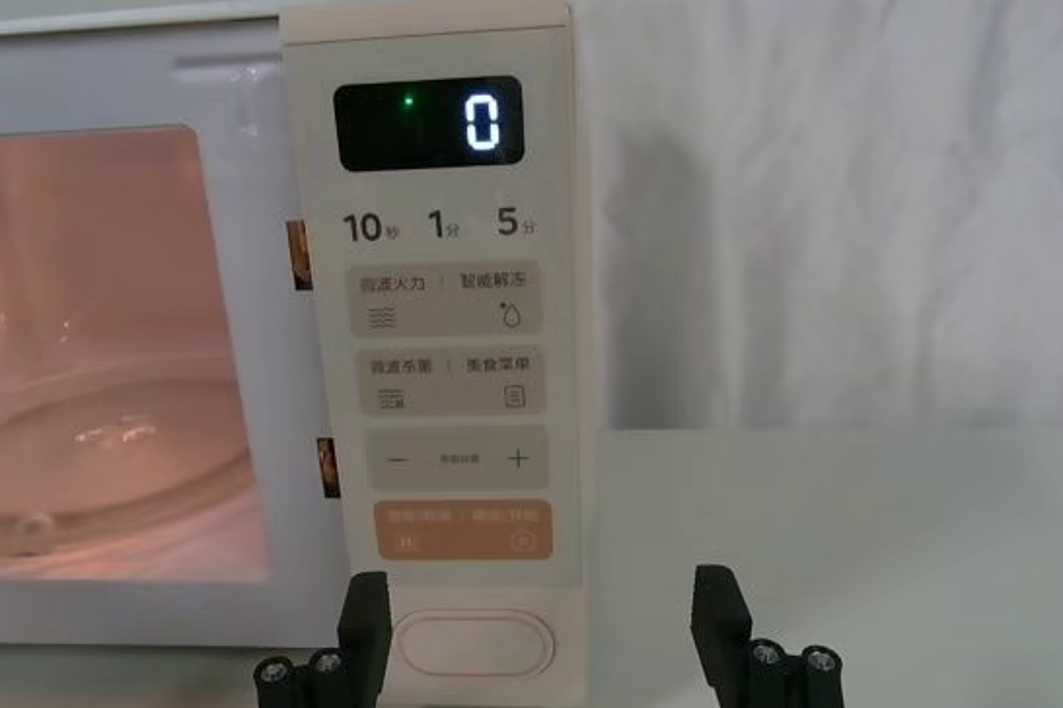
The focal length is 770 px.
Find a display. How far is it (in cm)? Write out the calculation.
Position in the image: (431, 125)
Opposite edges: (337, 129), (523, 119)
Size in pixels = sqrt((523 - 337)**2 + (129 - 119)**2) = 186 px
Real size ~ 5.3 cm
Distance from the camera = focal length * real size / size in pixels = 770 * 5.3 / 186 = 21.9 cm
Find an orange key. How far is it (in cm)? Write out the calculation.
Position in the image: (446, 531)
Opposite edges: (376, 531), (552, 529)
Size in pixels = sqrt((552 - 376)**2 + (531 - 529)**2) = 176 px
Real size ~ 5.9 cm
Distance from the camera = focal length * real size / size in pixels = 770 * 5.9 / 176 = 25.8 cm
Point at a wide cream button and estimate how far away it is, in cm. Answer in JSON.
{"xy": [474, 642], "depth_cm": 27.0}
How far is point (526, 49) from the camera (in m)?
0.21
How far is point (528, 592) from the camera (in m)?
0.26
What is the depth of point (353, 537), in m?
0.26
